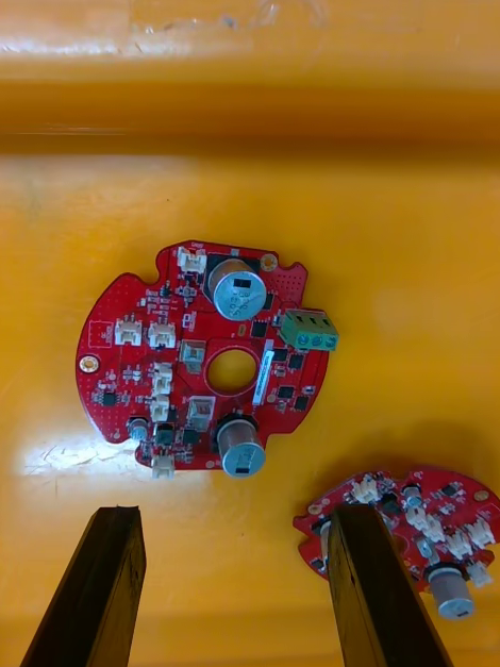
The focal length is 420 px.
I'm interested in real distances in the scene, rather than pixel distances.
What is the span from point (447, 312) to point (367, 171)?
6.2 cm

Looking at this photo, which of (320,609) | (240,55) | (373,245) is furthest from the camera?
(320,609)

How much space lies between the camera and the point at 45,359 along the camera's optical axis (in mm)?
155

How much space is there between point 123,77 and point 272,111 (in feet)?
0.151

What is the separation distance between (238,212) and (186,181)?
0.020 meters

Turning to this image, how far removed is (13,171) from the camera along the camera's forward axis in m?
0.129

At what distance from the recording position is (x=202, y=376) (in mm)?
153

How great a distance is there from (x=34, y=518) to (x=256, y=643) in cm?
13.9

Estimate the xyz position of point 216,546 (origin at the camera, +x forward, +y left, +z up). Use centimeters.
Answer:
(19.9, 1.6, -10.0)

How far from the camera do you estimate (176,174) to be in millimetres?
133

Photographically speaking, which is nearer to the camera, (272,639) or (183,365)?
(183,365)

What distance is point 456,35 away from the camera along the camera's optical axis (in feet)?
0.407

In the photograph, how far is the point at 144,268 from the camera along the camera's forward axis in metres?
0.144

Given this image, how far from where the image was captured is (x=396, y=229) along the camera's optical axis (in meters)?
0.146

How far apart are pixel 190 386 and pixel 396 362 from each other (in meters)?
0.081

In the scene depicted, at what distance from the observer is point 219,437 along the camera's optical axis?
0.162 metres

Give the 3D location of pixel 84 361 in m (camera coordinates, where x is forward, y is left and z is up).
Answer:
(0.142, 0.057, -0.009)

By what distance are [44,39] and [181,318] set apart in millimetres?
91

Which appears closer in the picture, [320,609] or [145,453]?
[145,453]

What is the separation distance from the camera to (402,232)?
147 mm

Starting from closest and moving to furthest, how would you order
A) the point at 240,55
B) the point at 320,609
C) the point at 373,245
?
the point at 240,55
the point at 373,245
the point at 320,609

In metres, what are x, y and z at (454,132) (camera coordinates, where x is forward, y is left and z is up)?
(0.135, -0.067, 0.066)
